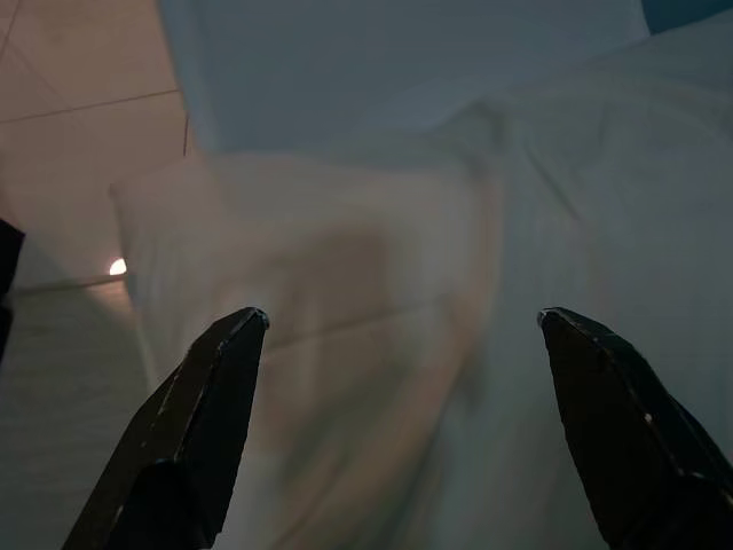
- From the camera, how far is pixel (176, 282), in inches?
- The distance from the camera to pixel (176, 282) is 10 in.
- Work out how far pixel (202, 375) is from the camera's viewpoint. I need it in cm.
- The z-distance from the camera to pixel (202, 375) is 8 cm.
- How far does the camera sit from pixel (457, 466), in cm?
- Pixel (457, 466) sits 22 cm from the camera.
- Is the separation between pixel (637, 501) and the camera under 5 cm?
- nope
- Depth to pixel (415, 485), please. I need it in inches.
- Seen from the camera, pixel (415, 485) lies at a depth of 8 in.
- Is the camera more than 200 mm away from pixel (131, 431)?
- nope
